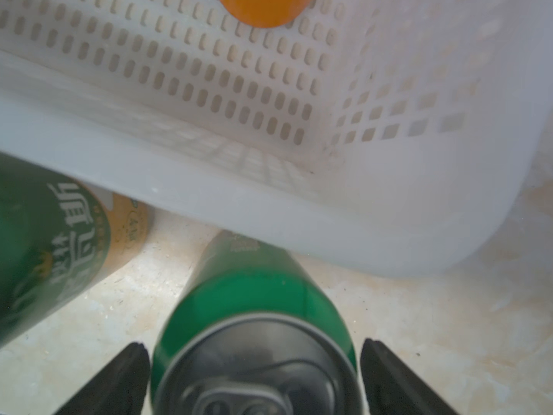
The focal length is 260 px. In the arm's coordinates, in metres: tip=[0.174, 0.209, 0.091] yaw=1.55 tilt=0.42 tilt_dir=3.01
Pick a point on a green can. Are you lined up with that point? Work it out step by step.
Green can: at (251, 293)
Going straight down, the gripper lands at: (258, 343)
Error right in the picture ≈ -0.004 m
Error up in the picture ≈ 0.025 m
Picture right, in the arm's axes = (cos(yaw), sin(yaw)) = (cos(1.55), sin(1.55)) = (0.021, 1.000)
Picture up, in the arm's axes = (-sin(yaw), cos(yaw)) = (-1.000, 0.021)
Move = error right × picture right + error up × picture up = -0.004 × (0.021, 1.000) + 0.025 × (-1.000, 0.021) = (-0.025, -0.003) m
New position = tip + move = (0.174, 0.209) + (-0.025, -0.003) = (0.149, 0.206) m
Length of the move = √((-0.025)² + (-0.003)²) = 0.025 m
Lined up (within 0.02 m)? 0.025 ≥ 0.02, so no
